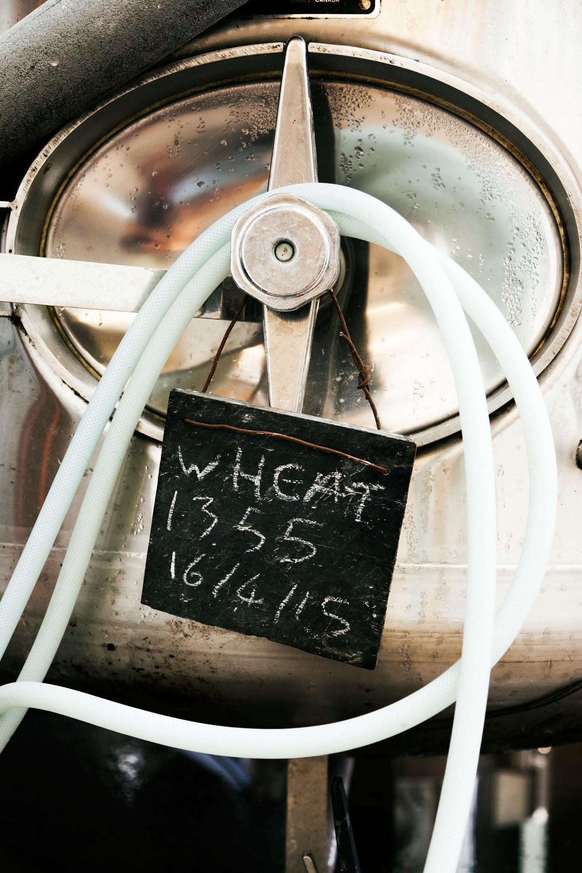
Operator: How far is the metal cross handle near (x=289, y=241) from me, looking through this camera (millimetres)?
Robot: 734 mm from the camera.
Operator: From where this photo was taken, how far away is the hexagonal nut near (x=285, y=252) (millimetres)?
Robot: That's 737 mm.
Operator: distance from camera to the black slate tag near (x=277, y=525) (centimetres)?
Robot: Depth: 76.8 cm.
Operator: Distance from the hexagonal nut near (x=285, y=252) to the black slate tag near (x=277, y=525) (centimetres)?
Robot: About 20.2 cm.
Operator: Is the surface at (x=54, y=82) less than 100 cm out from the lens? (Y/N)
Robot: Y.
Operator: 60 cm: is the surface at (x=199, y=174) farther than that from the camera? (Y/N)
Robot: Y.
